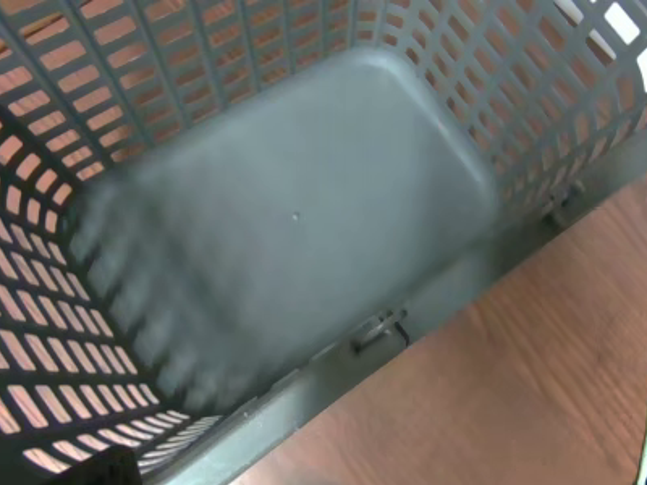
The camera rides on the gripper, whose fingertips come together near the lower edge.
State the distance between the gripper fingertips and the grey basket at x=139, y=296.
[A] 84 cm
[B] 43 cm
[C] 166 cm
Answer: B
